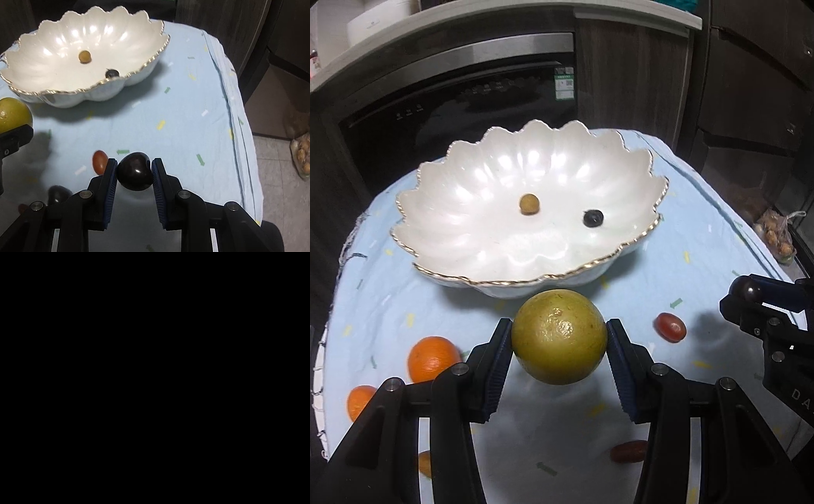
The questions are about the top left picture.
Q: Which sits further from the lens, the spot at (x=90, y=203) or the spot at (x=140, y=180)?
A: The farther one is the spot at (x=140, y=180).
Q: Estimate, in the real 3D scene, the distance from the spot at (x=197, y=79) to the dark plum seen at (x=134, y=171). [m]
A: 0.208m or so.
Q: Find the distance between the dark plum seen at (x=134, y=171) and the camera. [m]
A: Approximately 0.108m.
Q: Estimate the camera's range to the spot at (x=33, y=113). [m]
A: The depth is 0.197m.
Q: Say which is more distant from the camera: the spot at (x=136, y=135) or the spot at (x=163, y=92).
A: The spot at (x=163, y=92), by depth.
